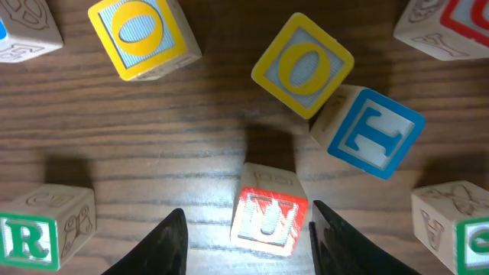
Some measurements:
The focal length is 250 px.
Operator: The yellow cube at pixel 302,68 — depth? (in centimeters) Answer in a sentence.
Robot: The distance between the lens and the yellow cube at pixel 302,68 is 9.4 cm.
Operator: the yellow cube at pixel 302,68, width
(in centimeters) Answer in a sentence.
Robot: The width across the yellow cube at pixel 302,68 works out to 3.0 cm.
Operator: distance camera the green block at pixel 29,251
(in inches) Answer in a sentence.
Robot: Seen from the camera, the green block at pixel 29,251 lies at a depth of 4.7 in.
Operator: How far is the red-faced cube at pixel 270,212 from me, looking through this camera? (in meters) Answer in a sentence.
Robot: The red-faced cube at pixel 270,212 sits 0.109 m from the camera.
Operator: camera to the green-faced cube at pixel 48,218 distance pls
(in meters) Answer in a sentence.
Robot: The green-faced cube at pixel 48,218 sits 0.114 m from the camera.
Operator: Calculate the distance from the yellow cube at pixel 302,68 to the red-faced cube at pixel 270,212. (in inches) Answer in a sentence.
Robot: The vector from the yellow cube at pixel 302,68 to the red-faced cube at pixel 270,212 has a length of 2.4 in.
